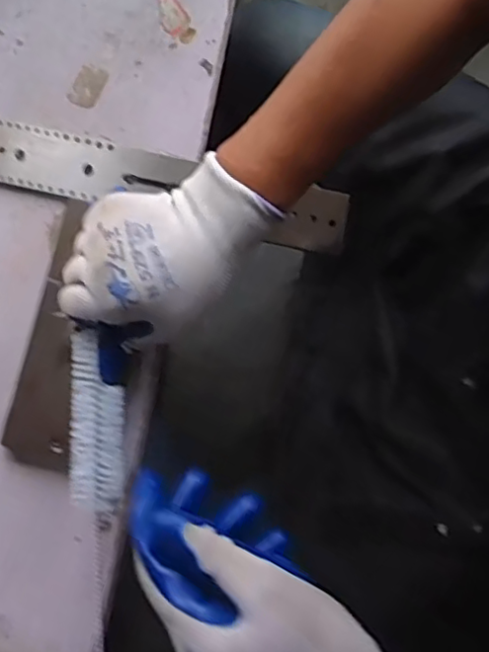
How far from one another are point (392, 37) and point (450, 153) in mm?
204

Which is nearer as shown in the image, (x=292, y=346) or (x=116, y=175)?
(x=116, y=175)

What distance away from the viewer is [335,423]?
1.872ft

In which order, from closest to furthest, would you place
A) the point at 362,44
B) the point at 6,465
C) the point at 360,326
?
the point at 362,44
the point at 6,465
the point at 360,326

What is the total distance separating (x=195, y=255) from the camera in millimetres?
381

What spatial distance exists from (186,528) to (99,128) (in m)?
0.29

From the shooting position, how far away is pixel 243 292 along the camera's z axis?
3.490 ft

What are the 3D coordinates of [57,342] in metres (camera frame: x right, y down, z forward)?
(-0.137, 0.008, 0.440)

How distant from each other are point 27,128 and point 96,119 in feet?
0.18

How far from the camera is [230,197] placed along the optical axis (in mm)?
380

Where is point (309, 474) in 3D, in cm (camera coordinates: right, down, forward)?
(4.8, 11.2, 55.6)

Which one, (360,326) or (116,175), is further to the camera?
(360,326)

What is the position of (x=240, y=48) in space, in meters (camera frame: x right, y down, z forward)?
(-0.004, -0.319, 0.646)

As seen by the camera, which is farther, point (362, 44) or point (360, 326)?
point (360, 326)

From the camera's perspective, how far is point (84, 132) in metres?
0.45

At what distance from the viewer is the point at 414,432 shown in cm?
52.6

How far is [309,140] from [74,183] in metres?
0.19

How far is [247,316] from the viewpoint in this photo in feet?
3.53

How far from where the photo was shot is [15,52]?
444mm

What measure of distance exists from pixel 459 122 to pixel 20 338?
1.304 ft

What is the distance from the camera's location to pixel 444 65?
0.35 metres

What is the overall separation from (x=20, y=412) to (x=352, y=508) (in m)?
0.27

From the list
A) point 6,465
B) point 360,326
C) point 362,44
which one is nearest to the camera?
point 362,44
